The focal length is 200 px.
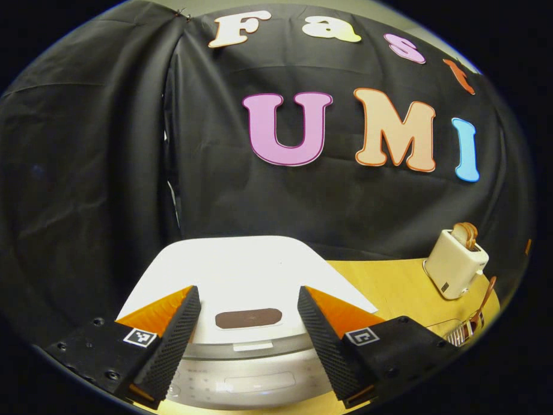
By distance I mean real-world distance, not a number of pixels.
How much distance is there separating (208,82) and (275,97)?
10.83 inches

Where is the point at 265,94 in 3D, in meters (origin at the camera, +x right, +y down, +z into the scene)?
(-0.022, -0.439, 0.556)

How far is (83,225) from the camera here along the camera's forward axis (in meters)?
0.296

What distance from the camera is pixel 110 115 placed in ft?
1.088

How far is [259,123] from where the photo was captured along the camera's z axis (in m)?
0.598

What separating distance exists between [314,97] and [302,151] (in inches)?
8.40

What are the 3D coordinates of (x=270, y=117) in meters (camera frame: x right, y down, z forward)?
(-0.011, -0.343, 0.585)

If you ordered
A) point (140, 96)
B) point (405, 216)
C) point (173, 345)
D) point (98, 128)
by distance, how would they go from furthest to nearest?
point (405, 216) > point (140, 96) > point (98, 128) > point (173, 345)

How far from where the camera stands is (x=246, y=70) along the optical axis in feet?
1.742

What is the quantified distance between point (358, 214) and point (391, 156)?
0.847ft

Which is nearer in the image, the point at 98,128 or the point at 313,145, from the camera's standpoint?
the point at 98,128

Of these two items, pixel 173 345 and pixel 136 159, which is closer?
pixel 173 345

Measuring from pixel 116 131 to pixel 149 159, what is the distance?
0.569ft

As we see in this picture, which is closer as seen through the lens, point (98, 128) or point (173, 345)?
point (173, 345)

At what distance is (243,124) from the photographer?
61.2 cm

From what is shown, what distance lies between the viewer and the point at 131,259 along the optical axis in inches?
19.10

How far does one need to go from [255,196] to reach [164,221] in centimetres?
37.0

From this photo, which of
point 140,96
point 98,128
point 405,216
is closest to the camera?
point 98,128

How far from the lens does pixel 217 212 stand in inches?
27.81

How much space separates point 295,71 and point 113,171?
69.0 cm

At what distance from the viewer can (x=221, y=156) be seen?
63.9 centimetres

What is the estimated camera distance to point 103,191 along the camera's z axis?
1.193 feet

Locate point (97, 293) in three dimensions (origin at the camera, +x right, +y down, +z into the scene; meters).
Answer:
(-0.493, 0.285, 0.312)
